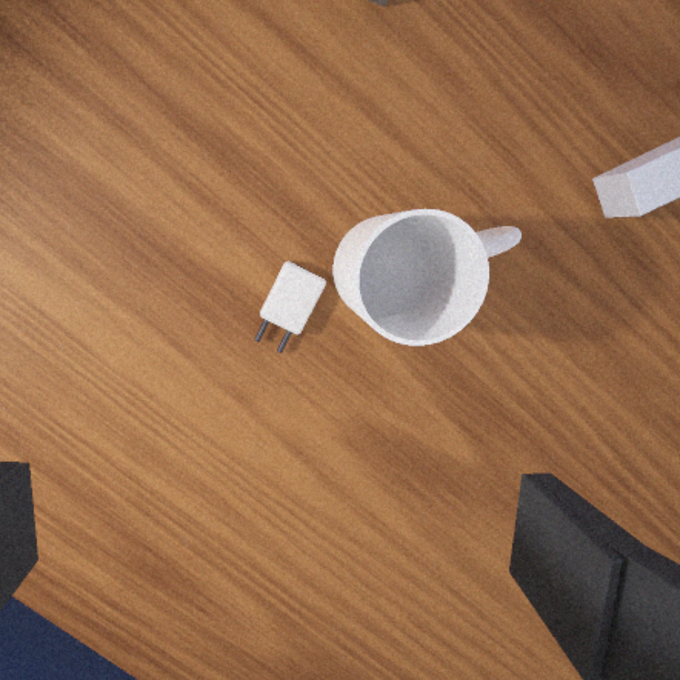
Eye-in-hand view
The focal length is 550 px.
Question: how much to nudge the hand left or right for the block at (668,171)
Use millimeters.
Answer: Something like 254 mm right.

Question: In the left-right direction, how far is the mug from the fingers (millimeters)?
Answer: I'd say 104 mm right.

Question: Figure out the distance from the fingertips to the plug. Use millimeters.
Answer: The plug is 294 mm away.

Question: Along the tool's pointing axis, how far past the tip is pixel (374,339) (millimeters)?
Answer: 310 mm more.

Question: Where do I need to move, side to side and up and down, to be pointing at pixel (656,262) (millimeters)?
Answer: You'd go 283 mm right and 41 mm up.

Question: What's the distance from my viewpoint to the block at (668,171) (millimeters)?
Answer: I'd estimate 359 mm.

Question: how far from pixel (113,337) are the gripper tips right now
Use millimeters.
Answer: Approximately 331 mm.

